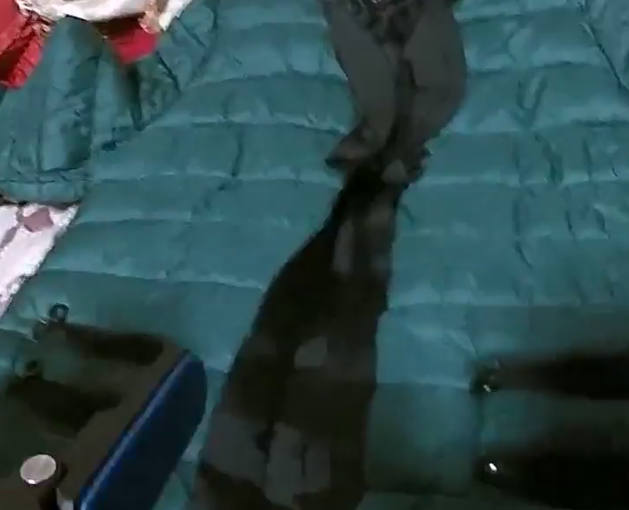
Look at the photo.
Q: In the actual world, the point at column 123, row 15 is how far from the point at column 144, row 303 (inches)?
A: approximately 14.7 inches
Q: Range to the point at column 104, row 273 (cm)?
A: approximately 32.3 centimetres
